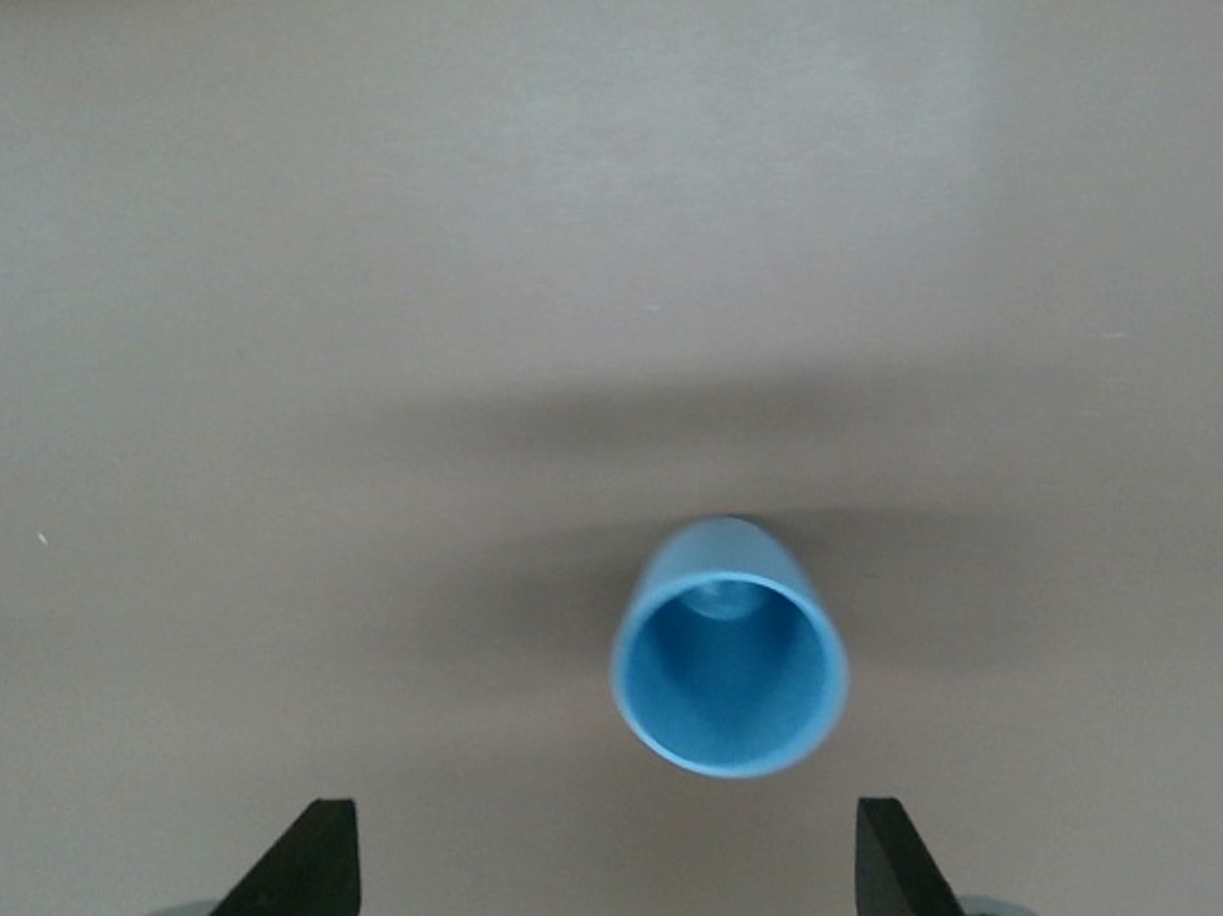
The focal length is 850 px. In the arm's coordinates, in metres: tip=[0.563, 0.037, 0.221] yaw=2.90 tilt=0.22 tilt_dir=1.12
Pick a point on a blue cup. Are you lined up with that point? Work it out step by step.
Blue cup: pixel (731, 675)
Going straight down, the gripper lands at: (662, 485)
Error right in the picture ≈ 0.030 m
Error up in the picture ≈ -0.077 m
Picture right, in the arm's axes = (cos(yaw), sin(yaw)) = (cos(2.90), sin(2.90)) = (-0.971, 0.239)
Picture up, in the arm's axes = (-sin(yaw), cos(yaw)) = (-0.239, -0.971)
Move = error right × picture right + error up × picture up = 0.030 × (-0.971, 0.239) + (-0.077) × (-0.239, -0.971) = (-0.011, 0.082) m
New position = tip + move = (0.563, 0.037) + (-0.011, 0.082) = (0.552, 0.119) m
Length of the move = √((-0.011)² + 0.082²) = 0.083 m
Lined up (within 0.02 m)? 0.083 ≥ 0.02, so no
